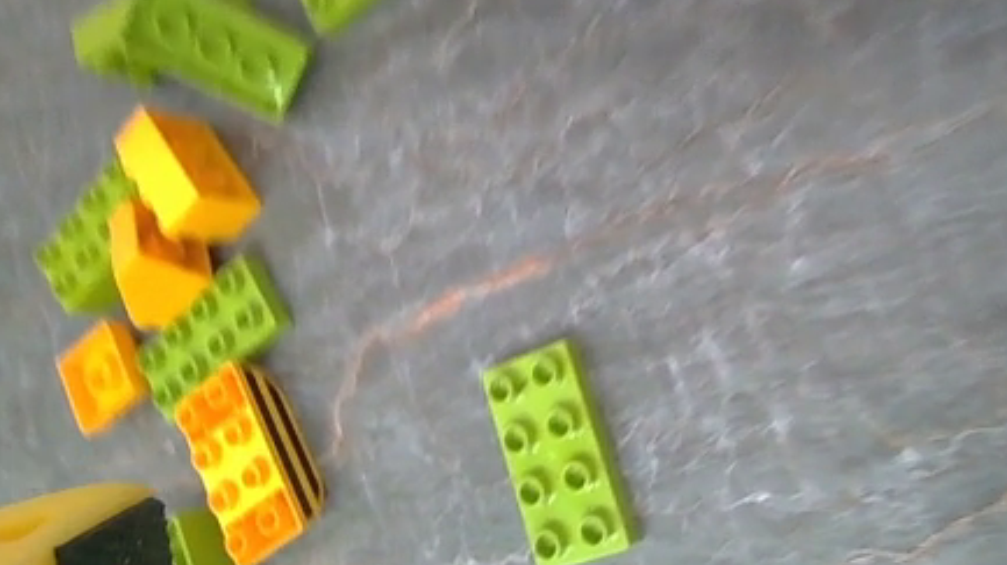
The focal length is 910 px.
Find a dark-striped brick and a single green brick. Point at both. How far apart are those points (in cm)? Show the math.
Dark-striped brick: at (282, 447), depth ≈ 31.5 cm
Single green brick: at (561, 454), depth ≈ 27.5 cm
Gap across the image ≈ 9.9 cm
Depth gap = 31.5 − 27.5 = 4.0 cm
Straight-line distance = √(gap across the image² + depth gap²) = √(9.9² + 4.0²) = 10.7 cm
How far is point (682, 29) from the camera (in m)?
0.29
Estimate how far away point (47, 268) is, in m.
0.36
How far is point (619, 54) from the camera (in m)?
0.29
